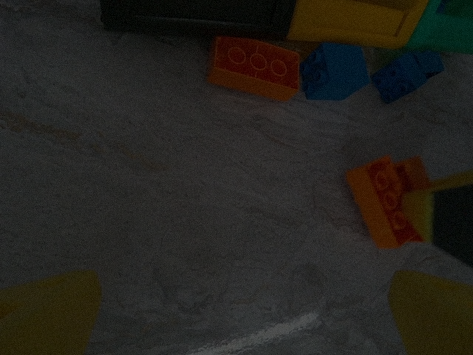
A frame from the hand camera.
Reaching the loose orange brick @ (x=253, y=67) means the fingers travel one centimetre right, five centimetres up and fourteen centimetres forward.
